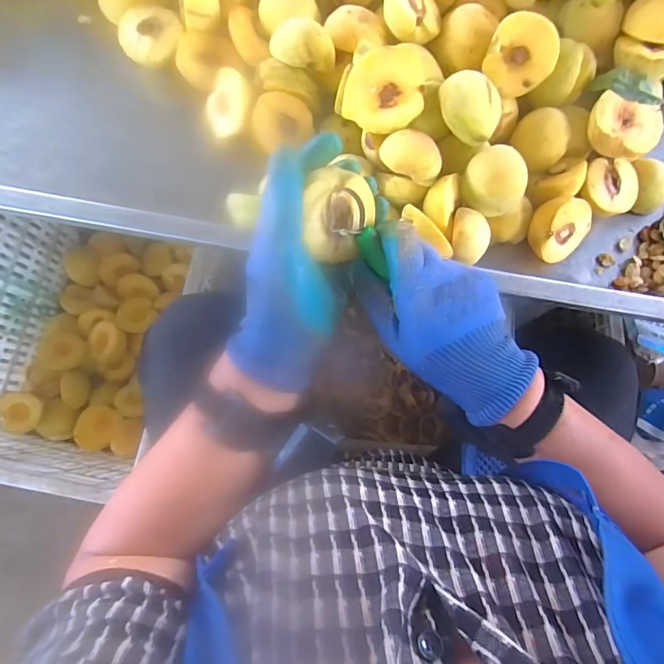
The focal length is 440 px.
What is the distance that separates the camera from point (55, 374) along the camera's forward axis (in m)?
0.798

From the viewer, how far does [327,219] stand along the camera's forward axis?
12.15 inches

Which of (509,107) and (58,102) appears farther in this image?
(58,102)

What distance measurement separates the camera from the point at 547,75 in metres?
0.461

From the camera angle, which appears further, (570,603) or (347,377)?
(347,377)

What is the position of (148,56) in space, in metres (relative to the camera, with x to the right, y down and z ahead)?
(-0.200, -0.303, 0.521)

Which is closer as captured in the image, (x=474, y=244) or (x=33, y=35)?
(x=474, y=244)

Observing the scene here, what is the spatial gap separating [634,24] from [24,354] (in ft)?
3.383

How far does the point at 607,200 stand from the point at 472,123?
17.7 cm

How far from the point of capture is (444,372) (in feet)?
1.042

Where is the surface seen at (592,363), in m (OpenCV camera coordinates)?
(0.364, 0.045, 0.582)

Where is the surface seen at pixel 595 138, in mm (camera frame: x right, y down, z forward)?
(281, -204, 461)

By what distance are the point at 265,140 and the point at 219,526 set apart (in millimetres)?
383

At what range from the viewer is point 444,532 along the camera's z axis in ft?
0.838

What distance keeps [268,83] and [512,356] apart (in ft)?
1.211

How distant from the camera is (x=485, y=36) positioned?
0.470 m

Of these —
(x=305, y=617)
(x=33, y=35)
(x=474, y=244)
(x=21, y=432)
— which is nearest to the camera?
(x=305, y=617)

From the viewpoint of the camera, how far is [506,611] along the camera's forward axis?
21.4cm

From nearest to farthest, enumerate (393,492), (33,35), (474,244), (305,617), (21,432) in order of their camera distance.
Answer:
(305,617), (393,492), (474,244), (33,35), (21,432)

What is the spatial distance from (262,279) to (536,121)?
37.9 cm

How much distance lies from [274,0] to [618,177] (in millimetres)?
417

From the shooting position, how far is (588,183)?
0.473 meters

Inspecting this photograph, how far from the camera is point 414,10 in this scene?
0.480 meters
